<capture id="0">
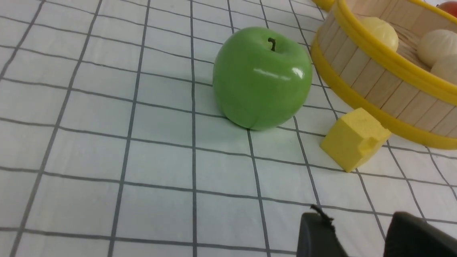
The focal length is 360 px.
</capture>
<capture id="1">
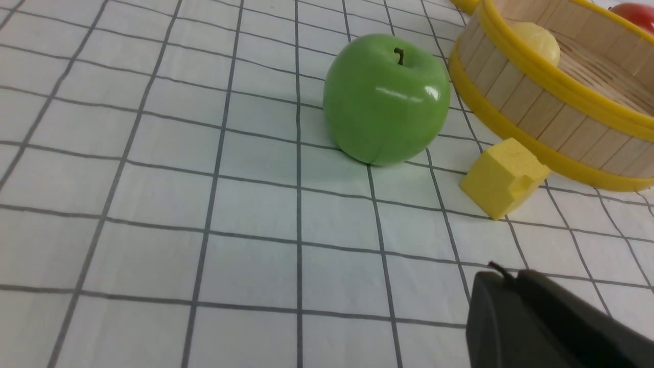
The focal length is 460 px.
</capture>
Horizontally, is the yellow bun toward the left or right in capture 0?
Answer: Right.
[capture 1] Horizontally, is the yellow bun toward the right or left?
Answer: Right.
